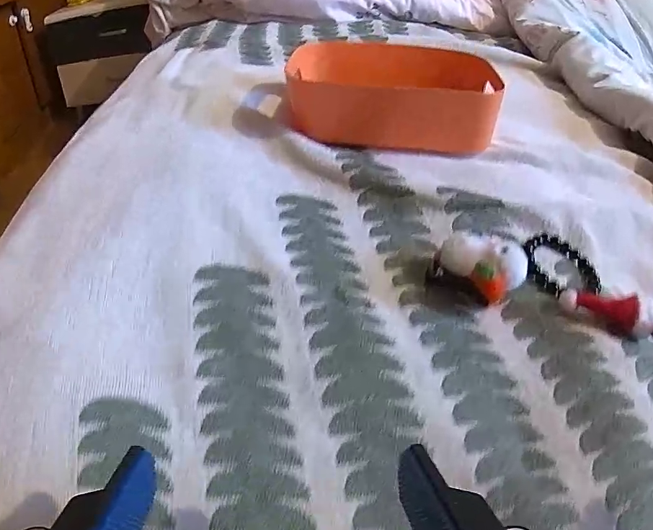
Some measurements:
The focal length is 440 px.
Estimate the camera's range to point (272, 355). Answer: 23.3 cm
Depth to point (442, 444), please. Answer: 19.9 cm
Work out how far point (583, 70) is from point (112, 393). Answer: 75.8 cm
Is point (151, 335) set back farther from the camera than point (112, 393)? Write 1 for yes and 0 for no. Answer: 1
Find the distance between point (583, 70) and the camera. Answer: 58.4 cm
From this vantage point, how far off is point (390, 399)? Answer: 21.7 cm
